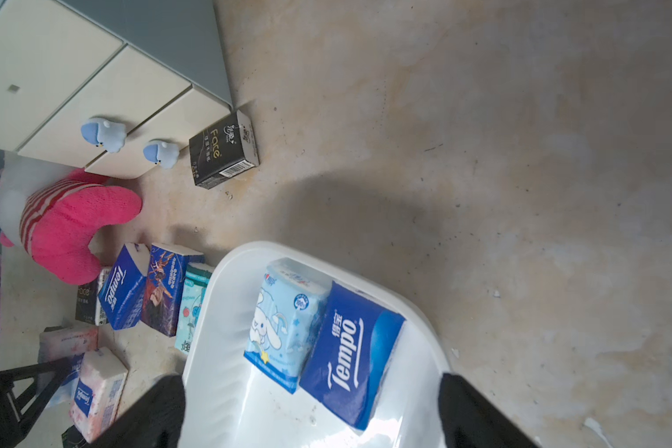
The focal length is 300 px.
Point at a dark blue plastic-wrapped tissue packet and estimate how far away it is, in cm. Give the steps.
Location: (361, 327)
Endpoints: (315, 344), (385, 369)
Span in the image = √((385 − 315)² + (369 − 344)²) = 74 px
Actual span ≈ 4.5 cm
Depth = focal length × actual span ÷ span in the image = 300 × 4.5 ÷ 74 = 18.2 cm
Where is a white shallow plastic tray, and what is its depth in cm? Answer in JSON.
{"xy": [264, 442], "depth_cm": 25.1}
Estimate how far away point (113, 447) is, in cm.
6.4
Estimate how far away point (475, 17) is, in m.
0.200
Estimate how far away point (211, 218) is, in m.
0.300
